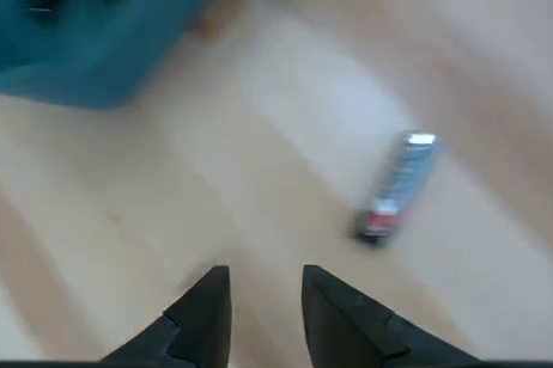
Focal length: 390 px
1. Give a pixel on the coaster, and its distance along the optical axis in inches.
Coaster not visible
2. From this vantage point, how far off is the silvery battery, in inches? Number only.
6.4
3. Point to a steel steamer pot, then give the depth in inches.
No steel steamer pot in view
